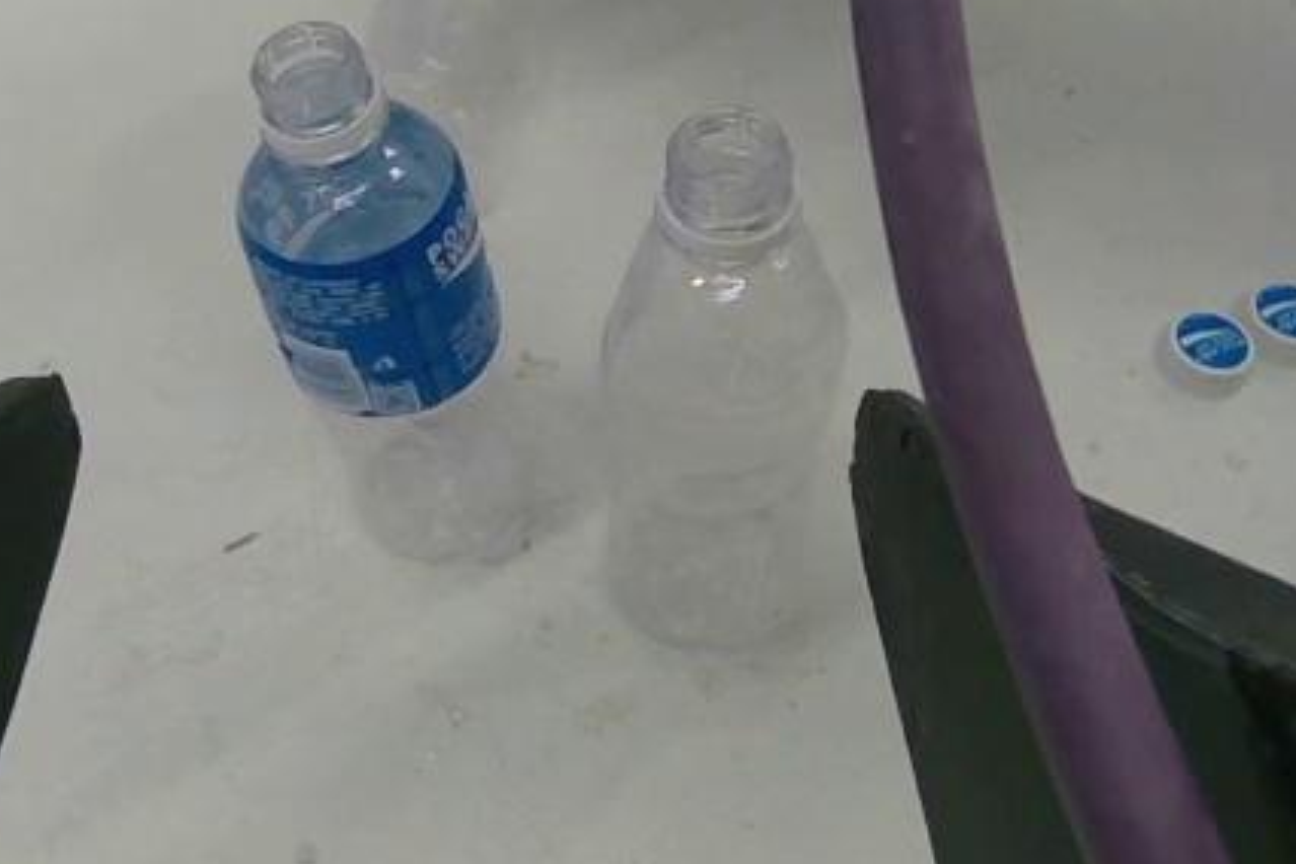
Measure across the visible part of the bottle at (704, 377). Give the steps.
Actual size ≈ 5.9 cm
Opposite edges: (604, 373), (841, 384)
Size in pixels = √((841 − 604)² + (384 − 373)²) = 237 px
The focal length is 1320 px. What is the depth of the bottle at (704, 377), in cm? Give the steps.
Distance = focal length × actual size / size in pixels = 1320 × 5.9 / 237 = 32.9 cm
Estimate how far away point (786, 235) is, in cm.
29.5
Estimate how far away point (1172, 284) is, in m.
0.50
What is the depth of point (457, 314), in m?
0.35
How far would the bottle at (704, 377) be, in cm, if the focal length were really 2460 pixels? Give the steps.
Distance = focal length × actual size / size in pixels = 2460 × 5.9 / 237 = 61.2 cm
